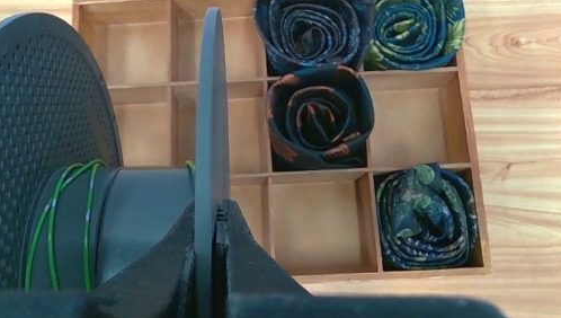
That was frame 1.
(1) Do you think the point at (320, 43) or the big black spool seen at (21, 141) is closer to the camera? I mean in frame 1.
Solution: the big black spool seen at (21, 141)
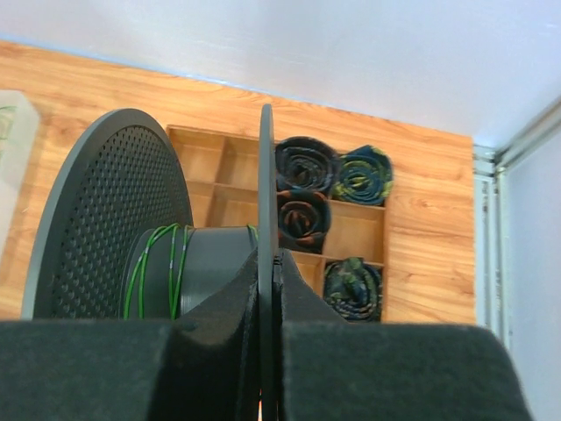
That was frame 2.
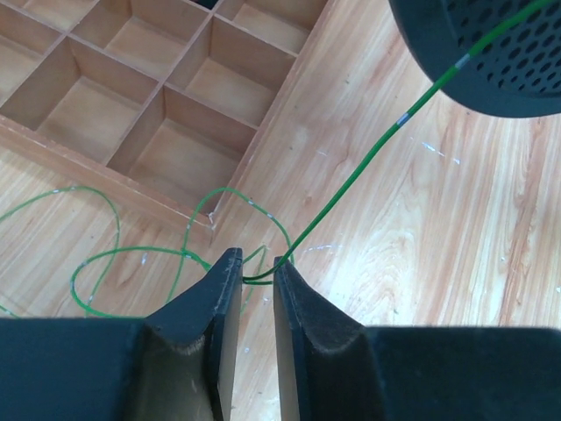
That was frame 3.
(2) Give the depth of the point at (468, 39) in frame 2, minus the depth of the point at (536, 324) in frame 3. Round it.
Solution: 15 cm
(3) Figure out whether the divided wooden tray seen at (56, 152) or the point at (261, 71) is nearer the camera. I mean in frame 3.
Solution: the divided wooden tray seen at (56, 152)
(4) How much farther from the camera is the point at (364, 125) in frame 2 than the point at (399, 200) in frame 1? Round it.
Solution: 28 cm
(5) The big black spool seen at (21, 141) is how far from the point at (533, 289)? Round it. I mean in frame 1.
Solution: 44 cm
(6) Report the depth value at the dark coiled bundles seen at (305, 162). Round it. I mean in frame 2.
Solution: 58 cm
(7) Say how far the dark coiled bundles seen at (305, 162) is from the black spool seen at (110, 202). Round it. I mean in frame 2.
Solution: 45 cm
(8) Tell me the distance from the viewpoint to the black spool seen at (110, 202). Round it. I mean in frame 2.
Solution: 14 cm
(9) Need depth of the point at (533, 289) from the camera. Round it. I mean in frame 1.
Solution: 45 cm
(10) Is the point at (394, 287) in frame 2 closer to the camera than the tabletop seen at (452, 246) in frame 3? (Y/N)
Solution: N
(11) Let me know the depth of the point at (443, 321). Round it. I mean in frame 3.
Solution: 32 cm
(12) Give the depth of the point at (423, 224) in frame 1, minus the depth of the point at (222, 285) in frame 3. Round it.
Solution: 30 cm
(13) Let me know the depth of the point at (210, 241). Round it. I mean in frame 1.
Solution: 11 cm
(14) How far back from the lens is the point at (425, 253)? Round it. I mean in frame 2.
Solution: 57 cm
